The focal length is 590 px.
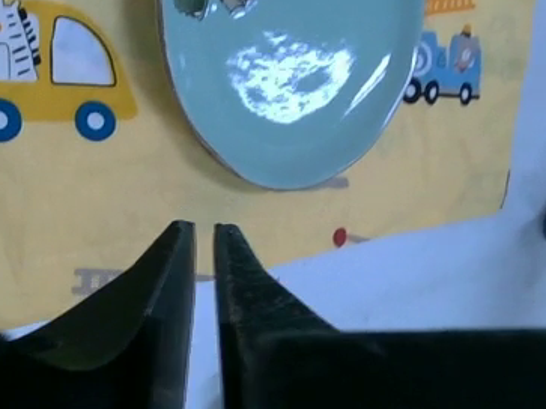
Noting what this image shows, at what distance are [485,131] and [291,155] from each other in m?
0.24

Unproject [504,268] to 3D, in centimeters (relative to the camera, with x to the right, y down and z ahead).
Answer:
(22.4, 6.1, 59.5)

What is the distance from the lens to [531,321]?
2.204 ft

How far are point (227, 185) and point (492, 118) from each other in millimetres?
285

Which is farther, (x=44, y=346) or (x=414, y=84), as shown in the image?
(x=414, y=84)

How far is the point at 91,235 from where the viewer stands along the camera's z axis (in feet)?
0.91

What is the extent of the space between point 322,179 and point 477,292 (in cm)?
28.8

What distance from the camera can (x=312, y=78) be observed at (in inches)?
13.43

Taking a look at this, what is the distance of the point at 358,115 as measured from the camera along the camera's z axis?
366 mm

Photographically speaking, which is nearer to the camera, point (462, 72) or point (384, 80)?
point (384, 80)

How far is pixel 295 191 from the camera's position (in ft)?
1.20

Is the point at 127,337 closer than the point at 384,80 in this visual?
Yes

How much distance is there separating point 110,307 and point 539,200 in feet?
1.97

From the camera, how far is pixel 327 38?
34.2 centimetres

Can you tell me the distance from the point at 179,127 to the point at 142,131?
0.070ft

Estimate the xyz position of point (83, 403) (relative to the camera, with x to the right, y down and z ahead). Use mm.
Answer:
(-15, 16, 47)

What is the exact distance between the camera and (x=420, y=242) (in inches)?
18.88

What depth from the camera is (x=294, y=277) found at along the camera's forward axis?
38.7cm

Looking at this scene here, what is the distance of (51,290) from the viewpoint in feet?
0.88

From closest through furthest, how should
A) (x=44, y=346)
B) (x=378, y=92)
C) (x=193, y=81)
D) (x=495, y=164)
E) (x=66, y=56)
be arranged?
(x=44, y=346) → (x=66, y=56) → (x=193, y=81) → (x=378, y=92) → (x=495, y=164)

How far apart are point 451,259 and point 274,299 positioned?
1.489 ft

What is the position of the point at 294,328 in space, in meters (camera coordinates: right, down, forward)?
(0.003, 0.017, 0.082)

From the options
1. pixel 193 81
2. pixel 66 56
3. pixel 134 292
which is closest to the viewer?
pixel 134 292
